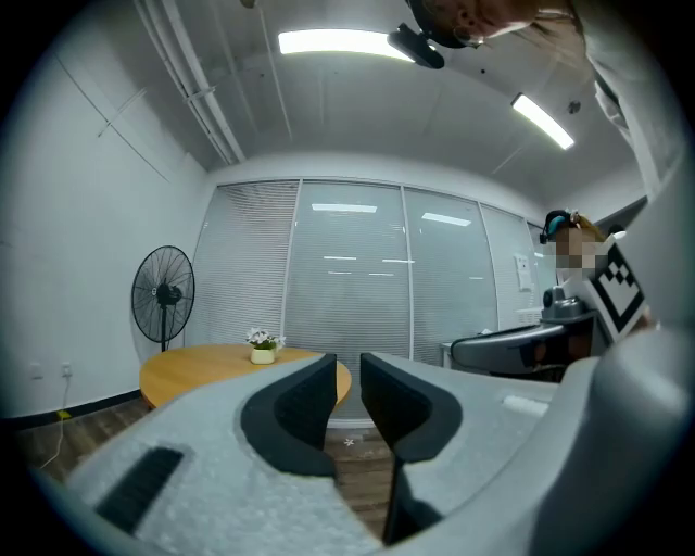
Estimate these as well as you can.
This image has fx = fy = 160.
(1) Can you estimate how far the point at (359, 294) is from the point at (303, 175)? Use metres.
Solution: 1.415 m.
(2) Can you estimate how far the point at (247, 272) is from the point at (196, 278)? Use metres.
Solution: 0.607 m.
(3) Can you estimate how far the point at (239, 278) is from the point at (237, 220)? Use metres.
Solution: 0.616 m.
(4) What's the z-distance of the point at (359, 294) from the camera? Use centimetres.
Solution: 139.3 cm.
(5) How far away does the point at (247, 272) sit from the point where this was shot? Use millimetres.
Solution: 1355 mm.
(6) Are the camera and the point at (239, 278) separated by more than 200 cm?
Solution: Nope.
